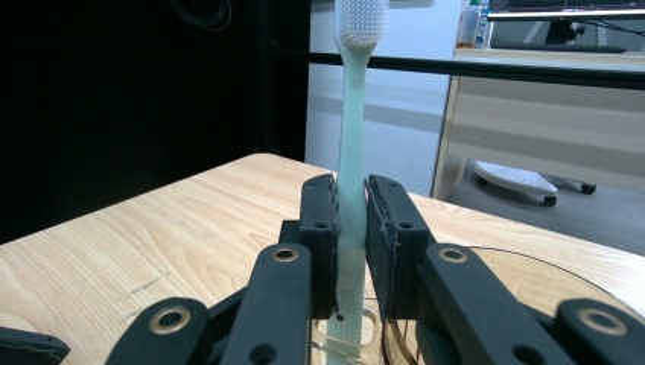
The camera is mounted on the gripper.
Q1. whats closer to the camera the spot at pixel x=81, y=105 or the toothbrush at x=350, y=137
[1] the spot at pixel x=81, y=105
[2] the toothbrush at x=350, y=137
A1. [2] the toothbrush at x=350, y=137

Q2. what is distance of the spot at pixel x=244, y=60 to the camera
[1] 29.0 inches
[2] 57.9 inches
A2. [2] 57.9 inches

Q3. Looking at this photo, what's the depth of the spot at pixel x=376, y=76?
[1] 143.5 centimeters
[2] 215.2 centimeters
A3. [1] 143.5 centimeters

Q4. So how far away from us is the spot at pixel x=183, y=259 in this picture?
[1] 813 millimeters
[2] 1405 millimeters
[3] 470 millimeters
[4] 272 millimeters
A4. [4] 272 millimeters

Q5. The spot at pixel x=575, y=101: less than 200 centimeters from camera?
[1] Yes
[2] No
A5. [1] Yes

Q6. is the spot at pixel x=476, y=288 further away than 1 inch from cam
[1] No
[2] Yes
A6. [2] Yes

